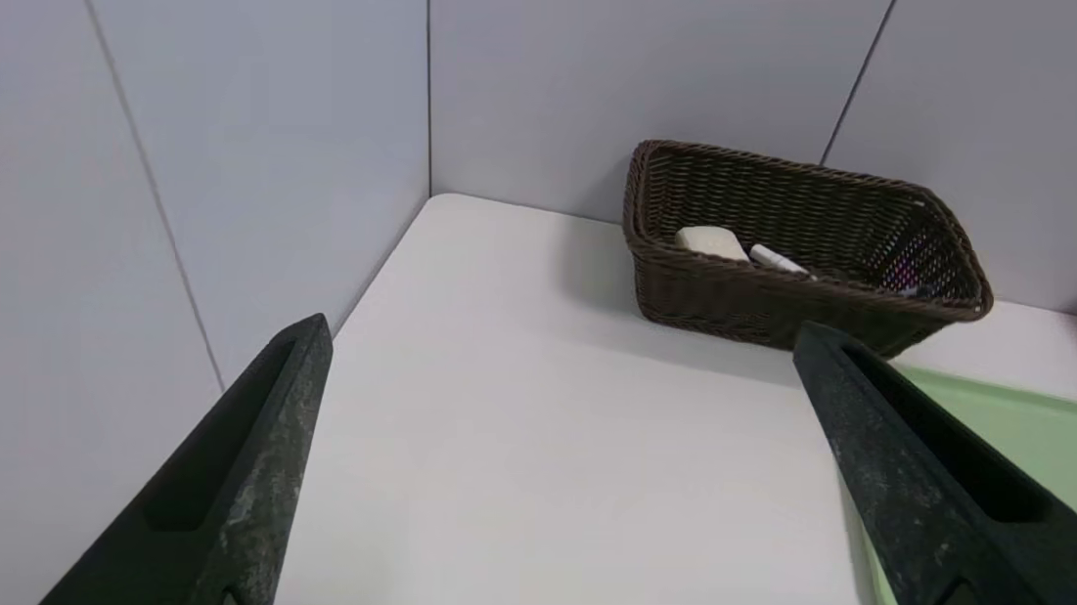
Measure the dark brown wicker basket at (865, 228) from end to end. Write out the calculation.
Actual size: about 29.4 cm
Edges: (623, 224), (991, 293)
Apparent size = sqrt((991 - 623)^2 + (293 - 224)^2) = 374 px
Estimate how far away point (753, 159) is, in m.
0.610
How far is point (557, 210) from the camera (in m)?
0.716
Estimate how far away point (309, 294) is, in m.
0.481
